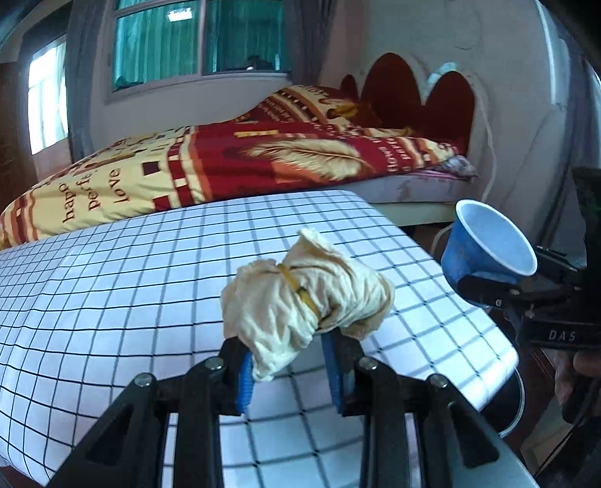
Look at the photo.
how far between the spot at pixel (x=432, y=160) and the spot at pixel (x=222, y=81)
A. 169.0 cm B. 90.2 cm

A

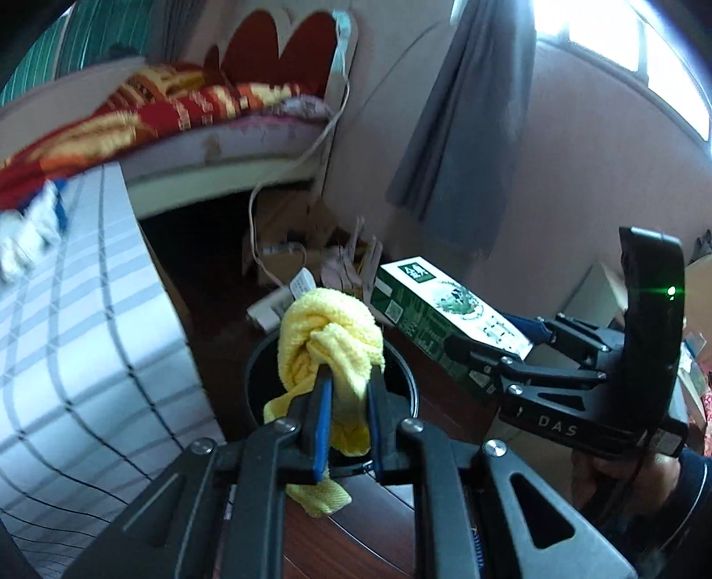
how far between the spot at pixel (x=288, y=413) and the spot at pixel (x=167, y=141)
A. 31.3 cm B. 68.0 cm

B

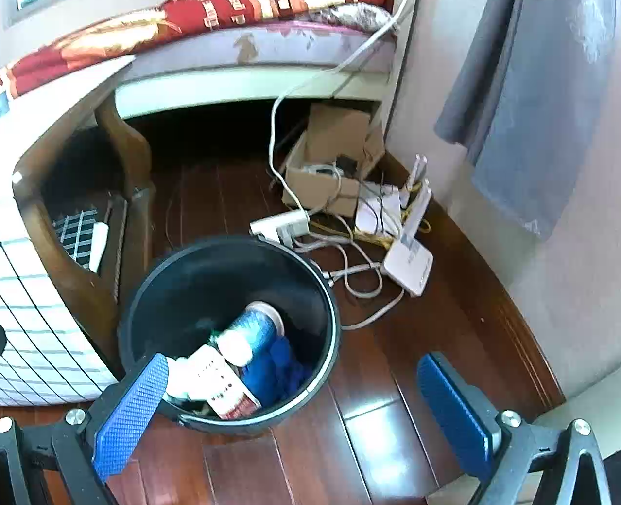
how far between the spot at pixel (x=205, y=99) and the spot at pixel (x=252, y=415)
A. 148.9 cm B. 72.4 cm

B

